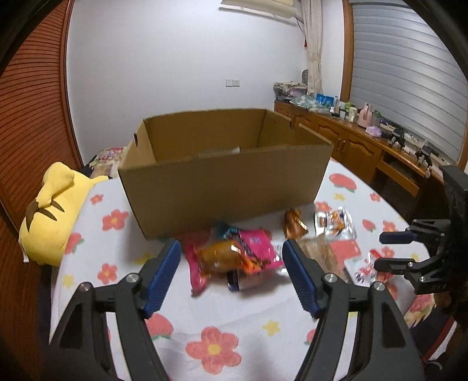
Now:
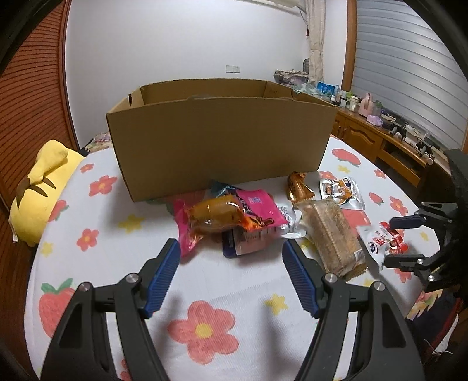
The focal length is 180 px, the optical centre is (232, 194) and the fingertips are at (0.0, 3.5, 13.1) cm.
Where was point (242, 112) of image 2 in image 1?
[242, 166]
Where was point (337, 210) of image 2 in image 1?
[326, 248]
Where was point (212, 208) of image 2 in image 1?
[218, 253]
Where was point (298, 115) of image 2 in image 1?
[295, 160]
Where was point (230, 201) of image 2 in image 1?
[234, 245]
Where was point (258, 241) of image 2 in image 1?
[257, 277]
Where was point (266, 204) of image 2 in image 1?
[264, 244]
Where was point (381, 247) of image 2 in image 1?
[367, 276]
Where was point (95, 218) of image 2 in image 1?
[111, 253]
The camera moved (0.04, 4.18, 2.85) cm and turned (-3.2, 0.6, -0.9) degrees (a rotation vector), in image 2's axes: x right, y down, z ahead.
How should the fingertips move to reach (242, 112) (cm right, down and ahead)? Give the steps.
Same point in image 1: (242, 166)
Lens distortion: too large to triangulate
Depth by eye: about 17.7 cm
Right of the camera: about 1.0 cm
Down from the camera: about -8.6 cm
From the fingertips = (right, down, depth) - fingertips = (1.0, -8.6, 17.7) - (0.0, 3.5, 13.1) = (1.0, -12.1, 4.6) cm
Would closing now pinch that exact spot? no
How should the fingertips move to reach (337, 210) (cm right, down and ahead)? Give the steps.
Same point in image 1: (326, 248)
Lens distortion: too large to triangulate
Depth by eye: about 17.9 cm
Right of the camera: about 11.9 cm
Down from the camera: about 1.8 cm
From the fingertips = (right, down, depth) - fingertips = (11.9, 1.8, 17.9) - (0.0, 3.5, 13.1) = (11.9, -1.7, 4.8) cm
Would closing now pinch that exact spot? no
